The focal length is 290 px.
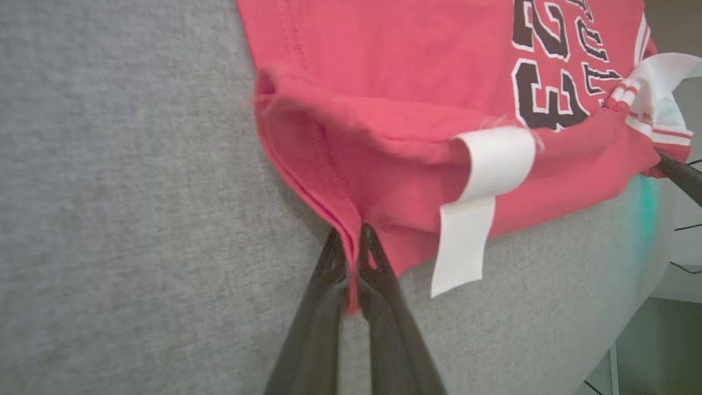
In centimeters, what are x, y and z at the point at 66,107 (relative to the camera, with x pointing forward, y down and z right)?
(6.5, -2.1, -6.6)

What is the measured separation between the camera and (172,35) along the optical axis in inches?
3.03

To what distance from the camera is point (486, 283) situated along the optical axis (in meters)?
0.138

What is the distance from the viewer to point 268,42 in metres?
0.088

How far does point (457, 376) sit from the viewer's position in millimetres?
130

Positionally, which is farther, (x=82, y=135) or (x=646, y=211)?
(x=646, y=211)

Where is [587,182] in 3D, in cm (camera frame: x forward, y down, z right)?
(15.4, -0.9, 13.0)

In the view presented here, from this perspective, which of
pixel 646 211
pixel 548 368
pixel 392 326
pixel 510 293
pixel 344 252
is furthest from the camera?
pixel 646 211

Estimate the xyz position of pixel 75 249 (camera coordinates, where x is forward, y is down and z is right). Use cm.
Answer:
(6.4, 1.2, -6.4)

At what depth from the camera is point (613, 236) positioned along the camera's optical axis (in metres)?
0.237

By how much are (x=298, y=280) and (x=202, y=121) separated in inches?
2.15

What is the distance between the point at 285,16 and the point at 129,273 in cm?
8.5

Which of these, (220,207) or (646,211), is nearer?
(220,207)

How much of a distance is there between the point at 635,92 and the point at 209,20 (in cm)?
30.6

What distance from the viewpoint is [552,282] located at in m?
0.176

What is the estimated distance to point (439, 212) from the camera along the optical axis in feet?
0.296

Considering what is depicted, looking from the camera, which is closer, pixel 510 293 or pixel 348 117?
pixel 348 117

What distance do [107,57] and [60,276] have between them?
5.4 cm

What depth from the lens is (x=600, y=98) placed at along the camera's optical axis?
21.4 centimetres

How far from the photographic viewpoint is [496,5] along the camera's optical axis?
0.135m

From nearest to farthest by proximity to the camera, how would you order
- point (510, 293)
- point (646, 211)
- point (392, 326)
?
point (392, 326)
point (510, 293)
point (646, 211)
